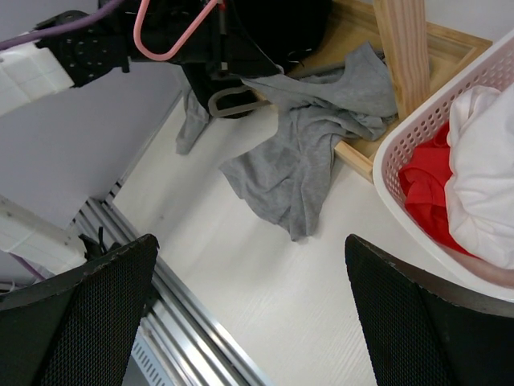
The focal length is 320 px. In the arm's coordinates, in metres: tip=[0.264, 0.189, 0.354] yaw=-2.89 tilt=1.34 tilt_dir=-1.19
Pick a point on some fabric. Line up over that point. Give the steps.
Fabric: at (281, 177)
Going straight down, the gripper lands at: (371, 304)
Gap right in the picture ≈ -0.121 m
Gap up in the picture ≈ 0.219 m
Picture right, in the arm's axes = (cos(yaw), sin(yaw)) = (cos(-2.89), sin(-2.89)) = (-0.969, -0.249)
Picture up, in the arm's axes = (-sin(yaw), cos(yaw)) = (0.249, -0.969)
Move = gap right * picture right + gap up * picture up = -0.121 * (-0.969, -0.249) + 0.219 * (0.249, -0.969) = (0.172, -0.182) m
New position = tip + move = (0.264, 0.189) + (0.172, -0.182) = (0.436, 0.007) m
Length of the move = sqrt(0.172^2 + (-0.182)^2) = 0.250 m
Lined up before the move (within 0.02 m)? 0.250 >= 0.02, so no
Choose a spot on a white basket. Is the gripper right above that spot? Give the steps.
White basket: at (491, 70)
Going straight down, the gripper lands at: (371, 304)
Gap right in the picture ≈ 0.197 m
Gap up in the picture ≈ 0.265 m
Picture right, in the arm's axes = (cos(yaw), sin(yaw)) = (cos(-2.89), sin(-2.89)) = (-0.969, -0.249)
Picture up, in the arm's axes = (-sin(yaw), cos(yaw)) = (0.249, -0.969)
Move = gap right * picture right + gap up * picture up = 0.197 * (-0.969, -0.249) + 0.265 * (0.249, -0.969) = (-0.125, -0.306) m
New position = tip + move = (0.264, 0.189) + (-0.125, -0.306) = (0.139, -0.117) m
Length of the move = sqrt((-0.125)^2 + (-0.306)^2) = 0.331 m
Lined up (within 0.02 m)? 0.331 >= 0.02, so no
